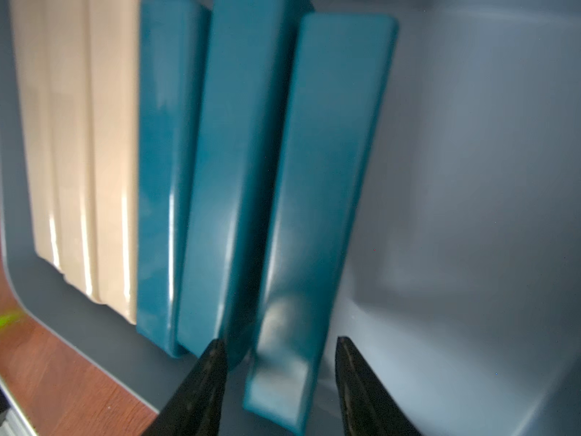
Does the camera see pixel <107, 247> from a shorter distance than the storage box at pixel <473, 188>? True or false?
False.

